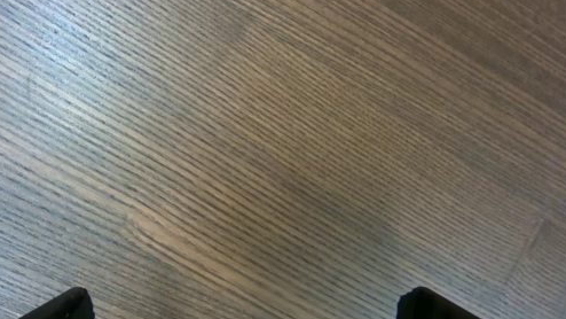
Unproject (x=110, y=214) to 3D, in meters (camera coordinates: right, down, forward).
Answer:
(-0.067, 0.021, 0.138)

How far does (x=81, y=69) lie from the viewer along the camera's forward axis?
0.446ft

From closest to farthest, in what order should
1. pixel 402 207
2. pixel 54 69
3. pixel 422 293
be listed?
pixel 422 293, pixel 54 69, pixel 402 207

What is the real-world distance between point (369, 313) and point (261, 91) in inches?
4.18

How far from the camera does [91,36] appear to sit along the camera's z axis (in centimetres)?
13.7

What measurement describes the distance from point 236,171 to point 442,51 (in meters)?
0.106

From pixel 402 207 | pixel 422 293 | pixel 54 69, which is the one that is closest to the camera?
pixel 422 293

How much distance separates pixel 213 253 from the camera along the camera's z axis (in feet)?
0.482

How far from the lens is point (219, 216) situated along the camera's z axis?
0.148 m

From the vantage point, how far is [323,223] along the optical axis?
0.158m

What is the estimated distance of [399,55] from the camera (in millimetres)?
167

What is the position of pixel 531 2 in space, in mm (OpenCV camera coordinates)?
(113, -72, 182)

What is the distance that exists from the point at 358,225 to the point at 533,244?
89 mm

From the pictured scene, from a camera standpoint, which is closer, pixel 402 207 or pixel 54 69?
pixel 54 69

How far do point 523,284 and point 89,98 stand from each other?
0.208m

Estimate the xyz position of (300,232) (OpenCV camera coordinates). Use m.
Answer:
(0.007, 0.030, 0.155)

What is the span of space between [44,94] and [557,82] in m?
0.224

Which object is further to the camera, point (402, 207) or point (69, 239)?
point (402, 207)

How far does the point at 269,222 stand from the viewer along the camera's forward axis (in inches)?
6.00

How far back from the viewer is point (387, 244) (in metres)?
0.165

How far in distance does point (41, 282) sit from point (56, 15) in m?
0.101

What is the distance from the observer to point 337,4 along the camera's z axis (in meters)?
0.160

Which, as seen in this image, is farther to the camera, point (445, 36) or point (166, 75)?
point (445, 36)
